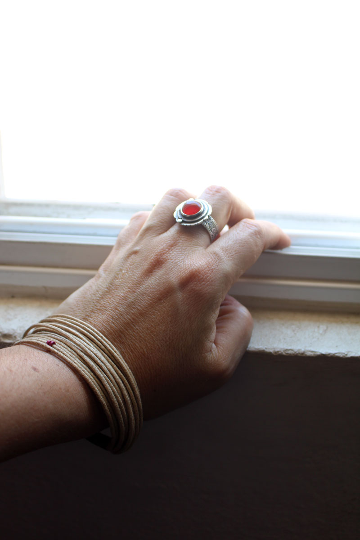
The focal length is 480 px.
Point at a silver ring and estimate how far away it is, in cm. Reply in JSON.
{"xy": [197, 215], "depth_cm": 23.1}
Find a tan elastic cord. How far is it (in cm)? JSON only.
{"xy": [94, 373], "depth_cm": 20.0}
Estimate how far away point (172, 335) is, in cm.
21.2
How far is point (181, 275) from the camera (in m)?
0.219
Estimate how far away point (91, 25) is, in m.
0.257
